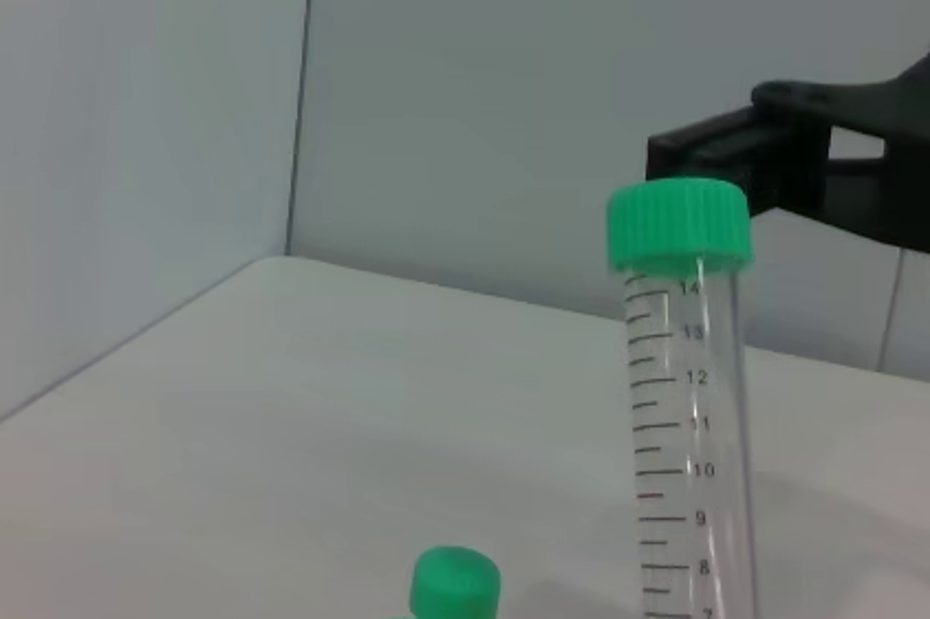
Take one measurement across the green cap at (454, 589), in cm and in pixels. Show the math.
Physical size: about 2.0 cm
Edges: (413, 589), (499, 589)
Size in the image = 499 - 413 = 86 px
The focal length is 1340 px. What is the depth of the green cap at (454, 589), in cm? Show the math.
Distance = focal length * physical size / size in the image = 1340 * 2.0 / 86 = 31.2 cm
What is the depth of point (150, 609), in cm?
49.0
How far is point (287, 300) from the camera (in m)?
0.819
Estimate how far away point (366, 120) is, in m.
0.889
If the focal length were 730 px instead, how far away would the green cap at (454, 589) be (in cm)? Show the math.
Distance = focal length * physical size / size in the image = 730 * 2.0 / 86 = 17.0 cm
